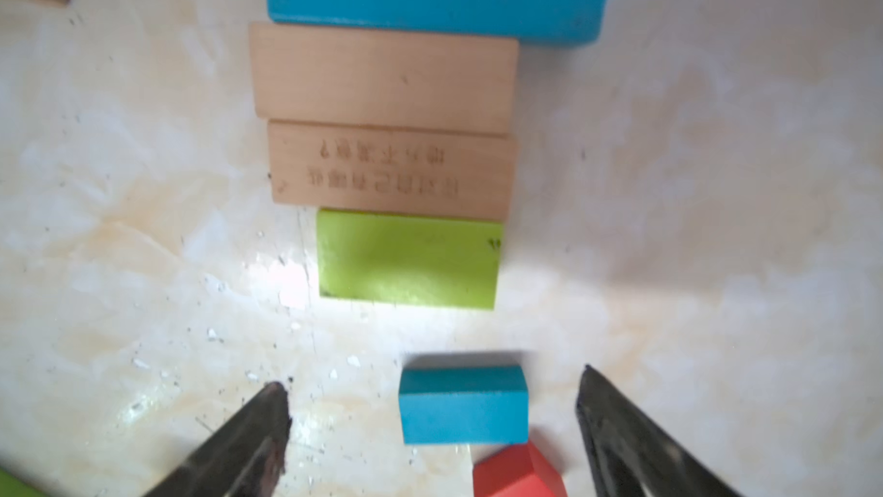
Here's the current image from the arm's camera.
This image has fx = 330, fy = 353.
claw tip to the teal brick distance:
38 millimetres
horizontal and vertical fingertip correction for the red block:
Right by 35 millimetres and down by 67 millimetres
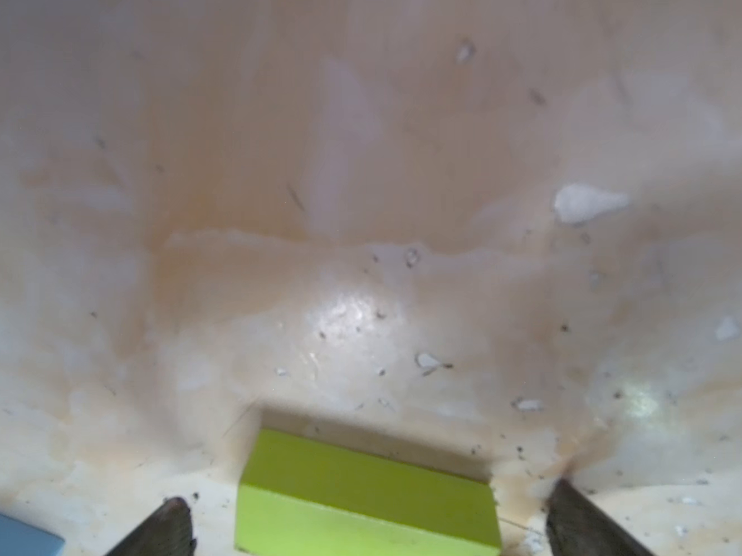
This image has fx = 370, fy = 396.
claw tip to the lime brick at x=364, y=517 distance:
14 millimetres
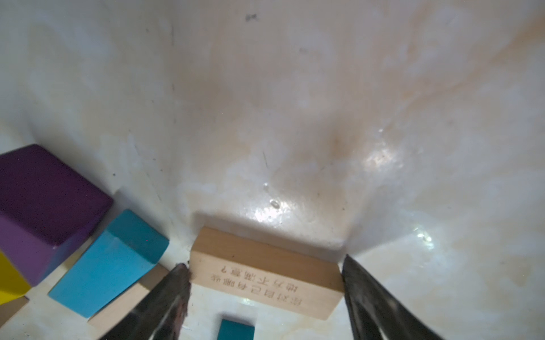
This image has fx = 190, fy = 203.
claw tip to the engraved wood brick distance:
5 millimetres
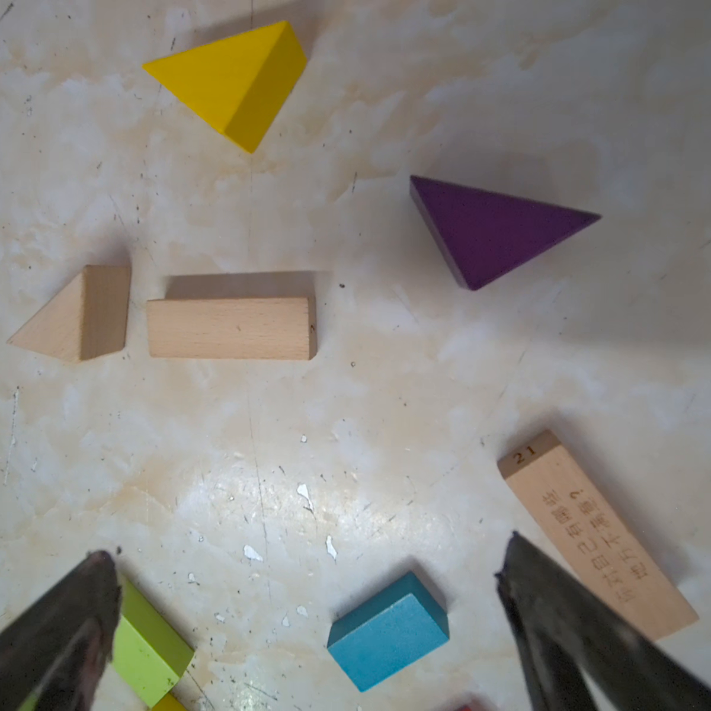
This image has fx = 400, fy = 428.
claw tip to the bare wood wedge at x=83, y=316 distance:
138 millimetres
